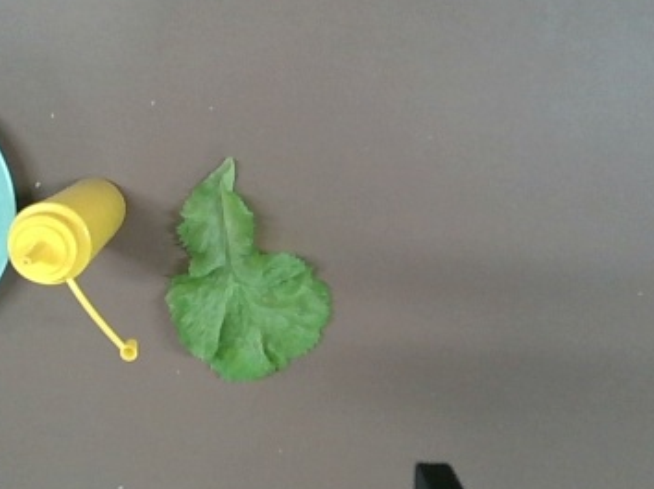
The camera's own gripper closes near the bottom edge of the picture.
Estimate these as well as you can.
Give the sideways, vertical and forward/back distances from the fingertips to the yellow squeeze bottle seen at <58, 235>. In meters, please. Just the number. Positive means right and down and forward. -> (-0.096, -0.024, 0.233)
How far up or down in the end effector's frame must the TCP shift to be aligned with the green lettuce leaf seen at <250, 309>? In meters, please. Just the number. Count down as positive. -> 0.053
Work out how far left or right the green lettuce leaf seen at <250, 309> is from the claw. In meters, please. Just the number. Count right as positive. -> 0.009
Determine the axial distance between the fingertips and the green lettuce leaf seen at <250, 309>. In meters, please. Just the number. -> 0.379
